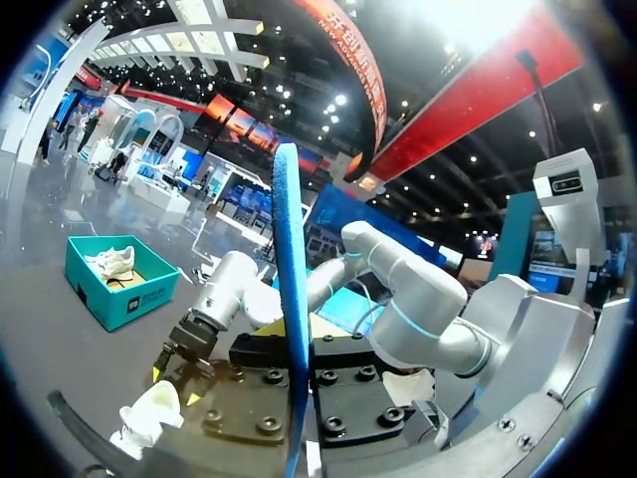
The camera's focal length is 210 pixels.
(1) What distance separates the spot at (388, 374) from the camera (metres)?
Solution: It's roughly 1.632 metres from the lens.
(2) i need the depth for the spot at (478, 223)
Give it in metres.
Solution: Roughly 5.859 metres.
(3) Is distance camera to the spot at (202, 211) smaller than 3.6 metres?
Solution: No
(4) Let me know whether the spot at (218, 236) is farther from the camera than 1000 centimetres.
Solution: No
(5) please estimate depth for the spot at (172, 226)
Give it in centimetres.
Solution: Its depth is about 377.7 centimetres.
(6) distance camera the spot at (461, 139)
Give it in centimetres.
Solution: About 400.6 centimetres.
